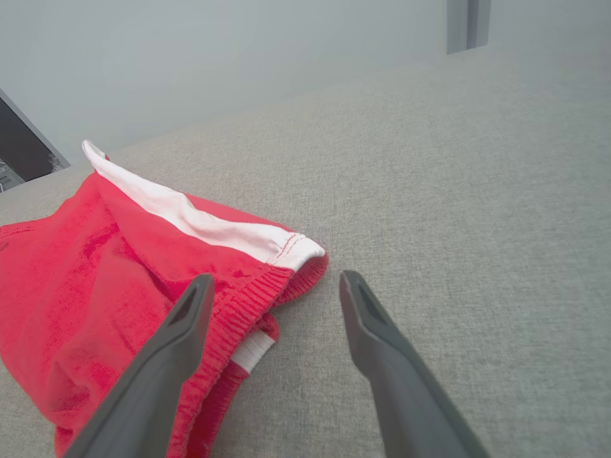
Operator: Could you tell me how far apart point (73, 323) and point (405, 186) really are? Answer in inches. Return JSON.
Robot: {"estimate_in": 8.0}
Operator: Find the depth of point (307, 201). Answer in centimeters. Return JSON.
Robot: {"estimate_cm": 21.1}
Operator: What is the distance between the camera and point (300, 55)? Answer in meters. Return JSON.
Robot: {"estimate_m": 0.570}
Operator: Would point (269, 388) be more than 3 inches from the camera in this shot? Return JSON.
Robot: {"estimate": true}
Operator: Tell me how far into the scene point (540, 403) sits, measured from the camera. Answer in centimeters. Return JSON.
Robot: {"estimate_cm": 11.2}
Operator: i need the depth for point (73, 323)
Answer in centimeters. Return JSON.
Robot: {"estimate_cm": 15.5}
